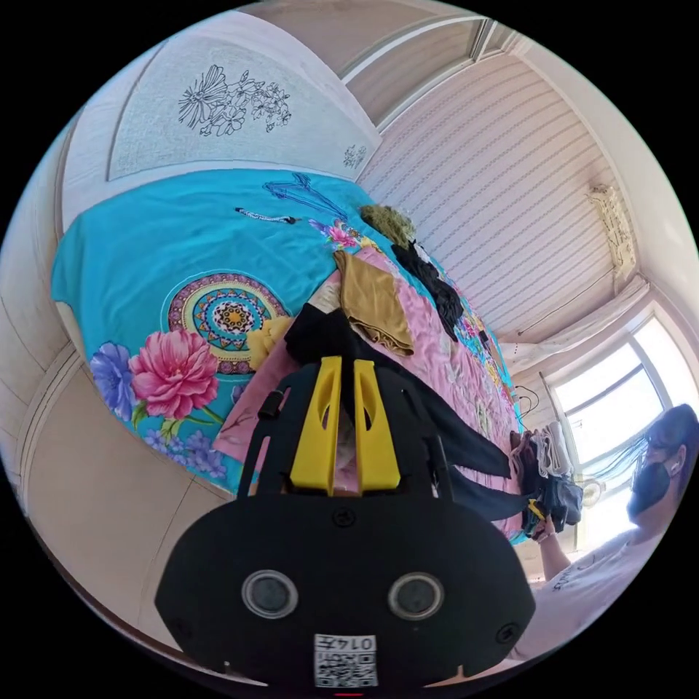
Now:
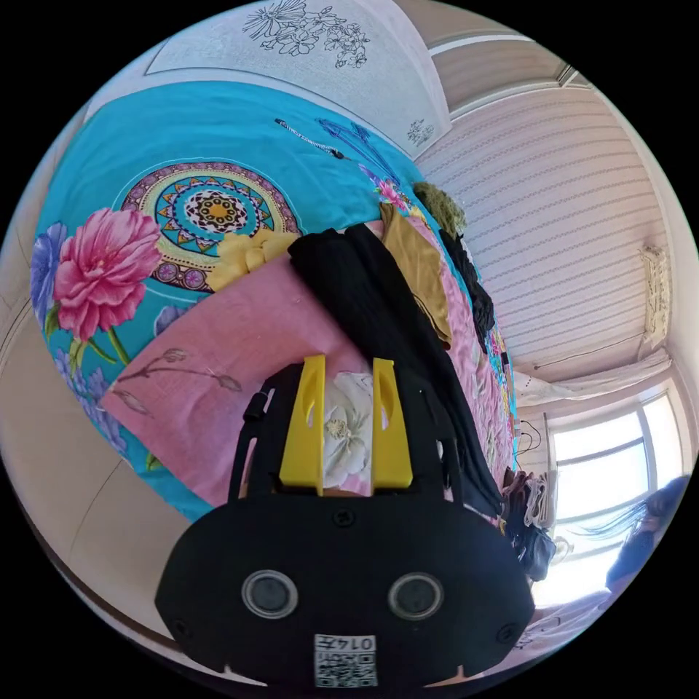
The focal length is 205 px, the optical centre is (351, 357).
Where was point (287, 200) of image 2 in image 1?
[270, 290]
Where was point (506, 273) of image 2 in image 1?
[465, 258]
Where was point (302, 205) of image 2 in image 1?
[281, 290]
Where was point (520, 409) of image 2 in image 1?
[515, 376]
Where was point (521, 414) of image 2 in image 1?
[517, 380]
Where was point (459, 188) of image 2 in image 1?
[403, 195]
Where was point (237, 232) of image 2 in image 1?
[252, 329]
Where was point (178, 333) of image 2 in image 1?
[247, 398]
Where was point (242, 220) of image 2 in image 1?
[251, 318]
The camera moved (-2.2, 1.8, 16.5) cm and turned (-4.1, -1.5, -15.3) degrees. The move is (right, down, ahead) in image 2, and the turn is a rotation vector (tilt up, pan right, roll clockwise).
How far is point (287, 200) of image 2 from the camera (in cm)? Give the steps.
Same point in image 1: (270, 290)
Lens distortion: too large to triangulate
Estimated depth ≈ 24.7 cm
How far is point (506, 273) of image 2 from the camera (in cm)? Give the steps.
Same point in image 1: (465, 258)
Lens distortion: too large to triangulate
Estimated depth ≈ 169.7 cm
